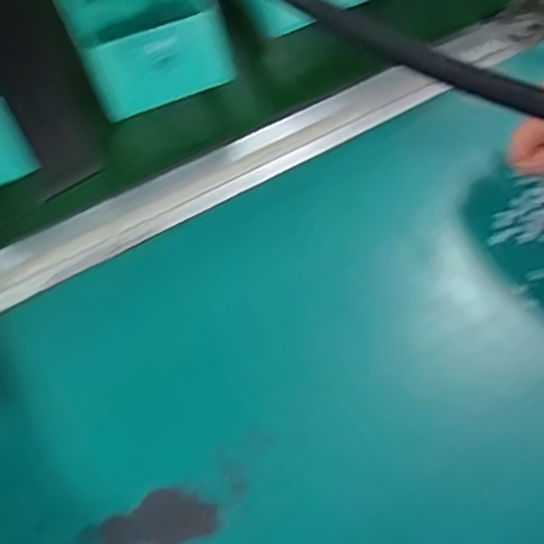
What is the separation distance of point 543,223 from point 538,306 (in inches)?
2.03

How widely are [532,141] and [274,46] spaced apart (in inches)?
7.78

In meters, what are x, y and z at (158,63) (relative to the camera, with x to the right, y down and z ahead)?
(-0.069, -0.129, 0.391)

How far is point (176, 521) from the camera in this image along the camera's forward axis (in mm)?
335

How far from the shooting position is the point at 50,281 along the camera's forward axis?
38.1cm

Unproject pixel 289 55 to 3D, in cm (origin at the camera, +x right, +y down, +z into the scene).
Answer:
(1.3, -15.5, 45.1)

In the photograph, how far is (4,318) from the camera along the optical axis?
0.369m

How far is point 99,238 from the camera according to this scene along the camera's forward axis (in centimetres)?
39.6

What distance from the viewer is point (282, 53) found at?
17.74 inches

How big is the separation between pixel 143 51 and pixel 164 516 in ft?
0.848

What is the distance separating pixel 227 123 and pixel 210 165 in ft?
0.150

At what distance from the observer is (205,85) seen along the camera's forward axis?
40.8 centimetres

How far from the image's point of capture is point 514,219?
393mm

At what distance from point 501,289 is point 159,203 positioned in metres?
0.216

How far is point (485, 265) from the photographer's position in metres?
0.392

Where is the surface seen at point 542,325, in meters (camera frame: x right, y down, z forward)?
(0.162, 0.031, 0.386)

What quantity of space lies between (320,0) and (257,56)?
0.060m

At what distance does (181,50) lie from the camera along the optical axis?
15.48 inches
